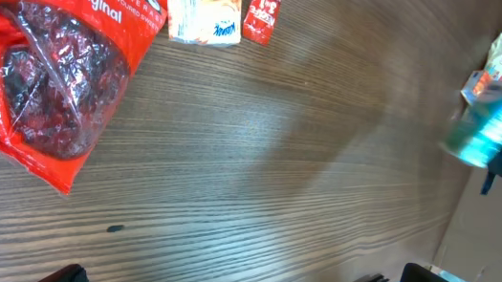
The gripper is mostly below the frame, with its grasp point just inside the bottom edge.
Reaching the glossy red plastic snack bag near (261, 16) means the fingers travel 0.01 meters to the right, 0.07 meters up and 0.22 meters forward.
